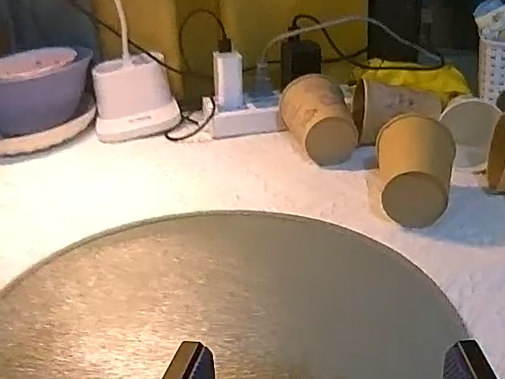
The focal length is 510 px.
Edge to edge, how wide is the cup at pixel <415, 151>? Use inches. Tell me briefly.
Something like 2.2 inches.

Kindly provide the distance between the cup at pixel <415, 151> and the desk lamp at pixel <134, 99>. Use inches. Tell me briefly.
14.1 inches or so.

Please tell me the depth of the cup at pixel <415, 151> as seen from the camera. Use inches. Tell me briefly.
The camera is 15.1 inches from the cup at pixel <415, 151>.

